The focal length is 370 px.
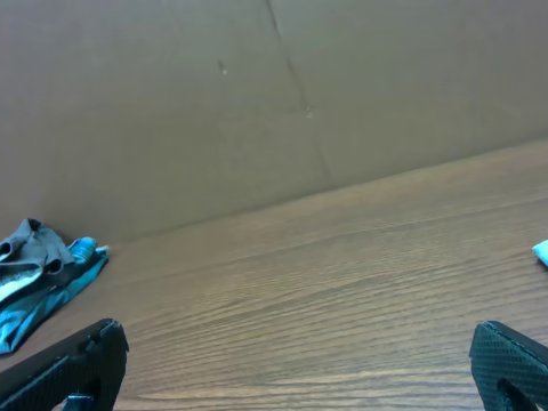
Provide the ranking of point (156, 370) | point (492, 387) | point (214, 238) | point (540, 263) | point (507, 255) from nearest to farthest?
point (492, 387) < point (540, 263) < point (507, 255) < point (156, 370) < point (214, 238)

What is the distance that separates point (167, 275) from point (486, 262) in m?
0.442

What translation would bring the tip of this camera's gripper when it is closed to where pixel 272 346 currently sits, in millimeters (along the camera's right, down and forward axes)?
(-7, 105, 272)

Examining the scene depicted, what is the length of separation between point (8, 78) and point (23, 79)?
0.026 meters

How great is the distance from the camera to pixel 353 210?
0.558m

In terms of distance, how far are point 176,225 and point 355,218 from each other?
377 millimetres

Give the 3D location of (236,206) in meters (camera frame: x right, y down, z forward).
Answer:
(-0.068, 0.001, 0.703)

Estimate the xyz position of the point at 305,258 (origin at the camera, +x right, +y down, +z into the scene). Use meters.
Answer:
(0.042, 0.070, 0.487)

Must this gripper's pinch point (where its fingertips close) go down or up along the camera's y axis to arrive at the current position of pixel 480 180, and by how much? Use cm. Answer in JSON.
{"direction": "up", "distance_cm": 6.9}

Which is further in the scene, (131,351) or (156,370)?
(131,351)

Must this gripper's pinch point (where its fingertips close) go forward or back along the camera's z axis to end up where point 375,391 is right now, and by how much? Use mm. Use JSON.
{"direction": "forward", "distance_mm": 189}

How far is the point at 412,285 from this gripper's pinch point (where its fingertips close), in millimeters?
310

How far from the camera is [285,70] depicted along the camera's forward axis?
57.2cm

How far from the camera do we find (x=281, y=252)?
20.54 inches

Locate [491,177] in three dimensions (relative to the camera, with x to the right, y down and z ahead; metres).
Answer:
(0.306, -0.039, 0.500)

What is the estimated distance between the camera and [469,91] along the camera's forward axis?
54.1cm

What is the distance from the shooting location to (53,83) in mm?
642

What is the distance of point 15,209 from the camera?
2.606 feet

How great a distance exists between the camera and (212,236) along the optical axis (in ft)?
2.148

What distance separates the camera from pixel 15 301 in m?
0.560

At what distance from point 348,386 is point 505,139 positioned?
0.481 m

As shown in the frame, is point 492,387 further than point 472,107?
No

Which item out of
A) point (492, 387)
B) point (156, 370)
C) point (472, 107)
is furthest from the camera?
point (472, 107)

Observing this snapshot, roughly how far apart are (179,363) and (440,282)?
28.1 cm

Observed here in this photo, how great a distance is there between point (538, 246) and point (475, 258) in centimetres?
5.8

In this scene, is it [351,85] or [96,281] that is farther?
[96,281]

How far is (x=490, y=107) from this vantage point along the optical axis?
54.7 cm
